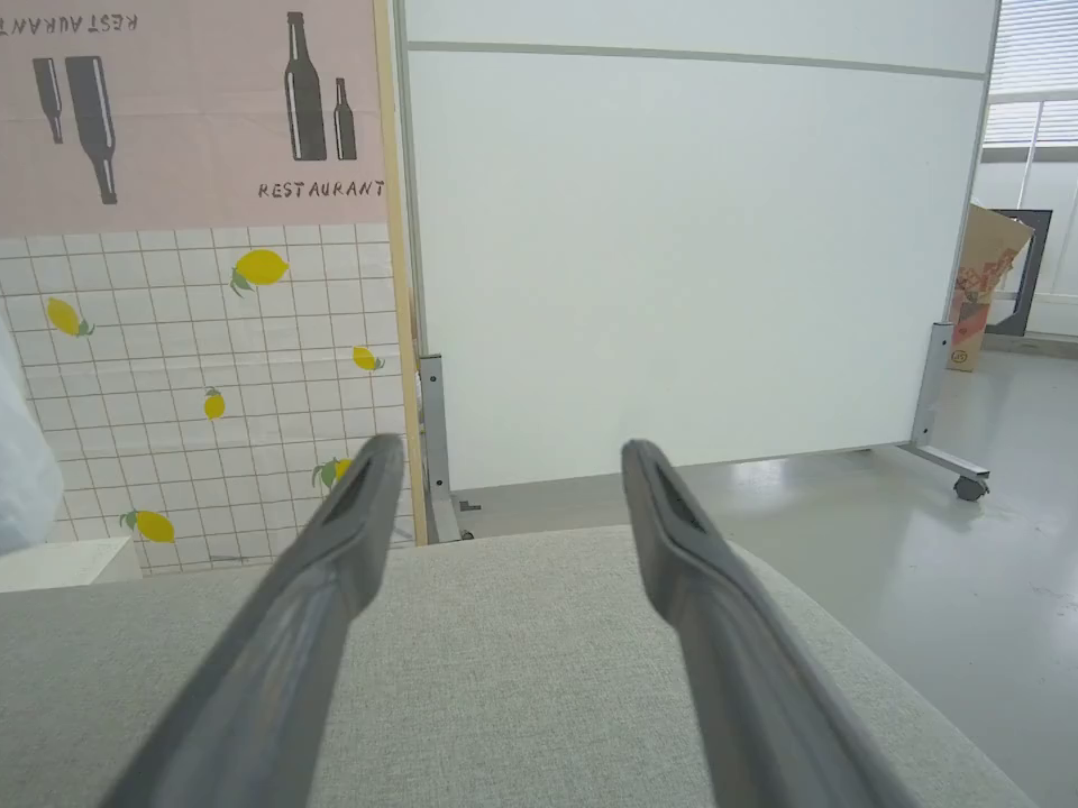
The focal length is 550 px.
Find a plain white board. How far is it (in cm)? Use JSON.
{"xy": [690, 214], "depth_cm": 103.3}
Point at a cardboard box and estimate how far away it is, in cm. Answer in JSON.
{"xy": [994, 237], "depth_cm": 177.1}
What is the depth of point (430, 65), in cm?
89.1
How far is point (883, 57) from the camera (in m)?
1.000
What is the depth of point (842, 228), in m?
1.089
